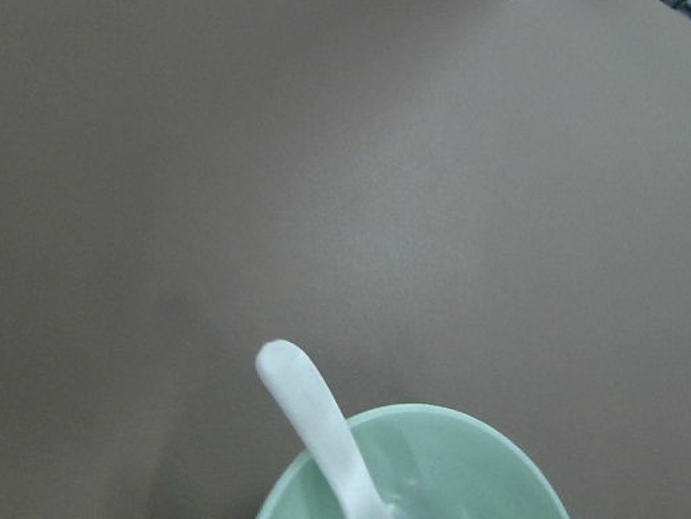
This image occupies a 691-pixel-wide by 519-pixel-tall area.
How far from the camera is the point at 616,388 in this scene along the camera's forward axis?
0.346 meters

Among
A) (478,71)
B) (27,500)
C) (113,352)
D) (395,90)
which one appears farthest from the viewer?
(478,71)

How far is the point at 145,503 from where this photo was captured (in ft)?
0.755

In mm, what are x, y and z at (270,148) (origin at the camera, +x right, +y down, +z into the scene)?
(-37, -55, 310)

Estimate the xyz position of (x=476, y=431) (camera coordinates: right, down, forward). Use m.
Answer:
(0.054, 0.071, 0.257)

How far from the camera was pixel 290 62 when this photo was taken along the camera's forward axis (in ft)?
1.102

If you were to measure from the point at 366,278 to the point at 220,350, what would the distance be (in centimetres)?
8.1

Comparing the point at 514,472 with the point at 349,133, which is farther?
the point at 349,133

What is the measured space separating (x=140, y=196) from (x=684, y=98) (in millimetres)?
441

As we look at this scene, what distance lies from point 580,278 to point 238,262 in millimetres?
207

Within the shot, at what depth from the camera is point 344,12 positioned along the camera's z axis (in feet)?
1.206

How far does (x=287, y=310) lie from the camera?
11.09 inches

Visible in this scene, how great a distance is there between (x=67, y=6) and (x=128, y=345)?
0.163 m

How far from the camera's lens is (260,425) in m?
0.257

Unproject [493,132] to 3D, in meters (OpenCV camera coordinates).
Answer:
(0.092, -0.079, 0.383)

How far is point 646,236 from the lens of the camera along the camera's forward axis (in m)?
0.408

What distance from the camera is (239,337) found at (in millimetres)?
268

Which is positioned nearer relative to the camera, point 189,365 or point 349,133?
point 189,365

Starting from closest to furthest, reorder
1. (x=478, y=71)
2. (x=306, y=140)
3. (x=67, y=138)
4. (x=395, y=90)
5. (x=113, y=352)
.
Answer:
1. (x=113, y=352)
2. (x=67, y=138)
3. (x=306, y=140)
4. (x=395, y=90)
5. (x=478, y=71)

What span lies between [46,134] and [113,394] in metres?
0.113

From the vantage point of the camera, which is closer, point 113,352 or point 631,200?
point 113,352

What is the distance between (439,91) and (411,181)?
72mm

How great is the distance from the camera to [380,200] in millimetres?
327
